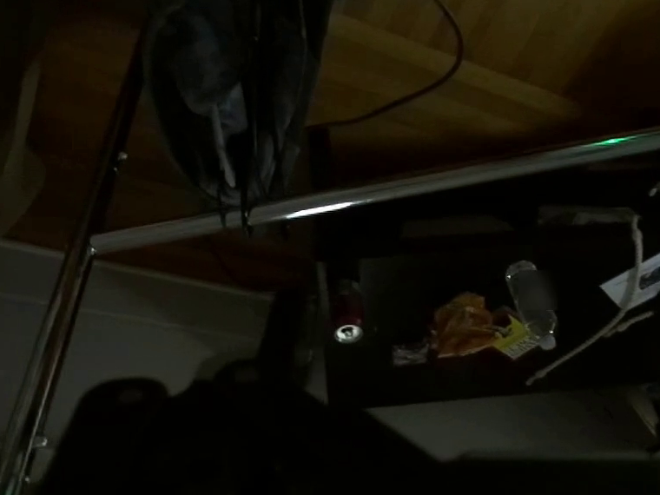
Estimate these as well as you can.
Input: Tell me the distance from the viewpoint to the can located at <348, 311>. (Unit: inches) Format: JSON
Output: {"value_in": 47.2}
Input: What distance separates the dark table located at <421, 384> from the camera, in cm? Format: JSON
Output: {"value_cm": 151.7}
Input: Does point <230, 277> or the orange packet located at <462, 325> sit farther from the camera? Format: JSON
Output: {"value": "point <230, 277>"}
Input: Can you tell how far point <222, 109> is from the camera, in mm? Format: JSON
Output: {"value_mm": 665}
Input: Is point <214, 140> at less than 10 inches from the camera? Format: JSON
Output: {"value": false}
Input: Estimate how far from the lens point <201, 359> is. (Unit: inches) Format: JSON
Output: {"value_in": 66.1}
